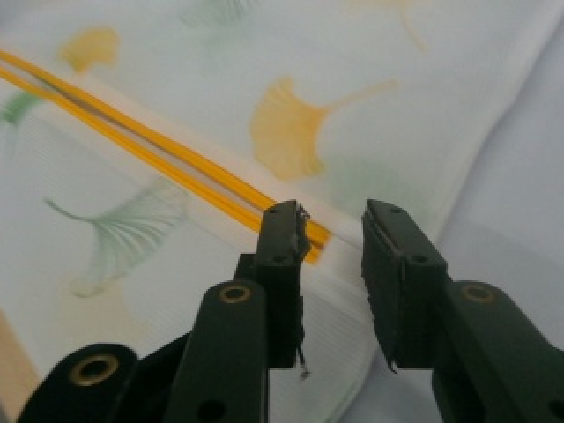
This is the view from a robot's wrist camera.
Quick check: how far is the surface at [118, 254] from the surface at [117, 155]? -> ~5.5 cm
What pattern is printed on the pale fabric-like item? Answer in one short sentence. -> It has yellow and green fan-shaped leaves printed on it.
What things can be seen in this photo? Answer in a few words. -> A zippered pouch, a white surface, black gripper jaws
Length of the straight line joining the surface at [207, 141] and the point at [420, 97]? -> ~9.2 cm
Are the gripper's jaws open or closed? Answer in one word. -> Open
